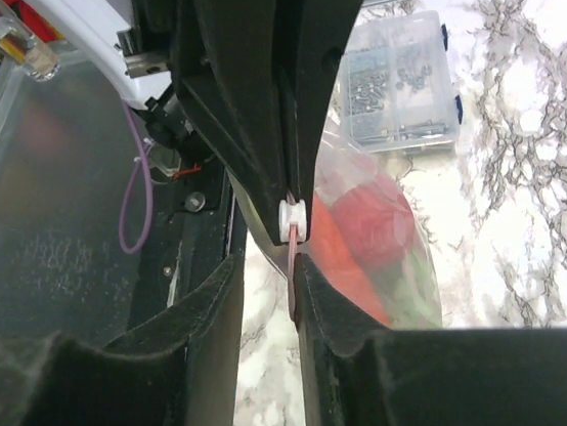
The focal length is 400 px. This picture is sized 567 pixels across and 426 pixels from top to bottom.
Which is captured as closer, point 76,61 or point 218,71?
point 218,71

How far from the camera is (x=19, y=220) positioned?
66.1cm

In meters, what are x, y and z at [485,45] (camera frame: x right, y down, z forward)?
(0.272, -0.226, 0.533)

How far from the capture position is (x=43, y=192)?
26.45 inches

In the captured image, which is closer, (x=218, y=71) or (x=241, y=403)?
(x=218, y=71)

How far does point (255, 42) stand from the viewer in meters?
0.112

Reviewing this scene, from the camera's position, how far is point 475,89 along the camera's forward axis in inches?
20.13

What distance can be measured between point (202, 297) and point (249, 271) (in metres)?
0.406

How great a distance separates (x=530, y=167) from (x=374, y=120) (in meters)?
0.191

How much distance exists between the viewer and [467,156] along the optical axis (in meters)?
0.478

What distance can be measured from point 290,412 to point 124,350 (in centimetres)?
40.3

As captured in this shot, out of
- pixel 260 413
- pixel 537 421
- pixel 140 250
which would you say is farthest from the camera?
pixel 140 250

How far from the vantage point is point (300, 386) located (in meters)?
0.430

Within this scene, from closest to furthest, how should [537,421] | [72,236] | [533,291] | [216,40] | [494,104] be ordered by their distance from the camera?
[537,421], [216,40], [533,291], [494,104], [72,236]

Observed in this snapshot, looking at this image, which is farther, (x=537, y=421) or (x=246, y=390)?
(x=246, y=390)

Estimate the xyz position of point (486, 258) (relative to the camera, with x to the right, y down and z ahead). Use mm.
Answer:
(217, 49, 426)

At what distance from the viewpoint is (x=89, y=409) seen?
0.138ft

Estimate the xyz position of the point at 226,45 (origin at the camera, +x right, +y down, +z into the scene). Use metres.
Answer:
(-0.016, -0.046, 0.109)

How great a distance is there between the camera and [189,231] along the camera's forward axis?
1.798 feet

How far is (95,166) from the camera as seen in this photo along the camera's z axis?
65.6 centimetres

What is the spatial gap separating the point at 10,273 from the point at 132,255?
222 mm

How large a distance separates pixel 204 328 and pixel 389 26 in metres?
0.587

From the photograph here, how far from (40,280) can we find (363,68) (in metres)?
0.565
